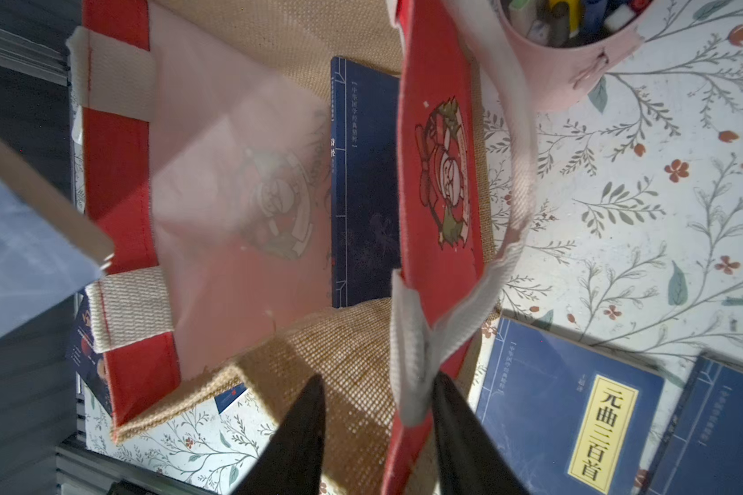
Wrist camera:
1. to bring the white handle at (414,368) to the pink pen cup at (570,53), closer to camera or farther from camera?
farther
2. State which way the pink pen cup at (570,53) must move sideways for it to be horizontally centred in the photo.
left
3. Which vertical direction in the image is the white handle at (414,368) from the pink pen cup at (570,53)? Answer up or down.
down
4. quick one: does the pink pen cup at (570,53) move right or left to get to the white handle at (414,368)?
left
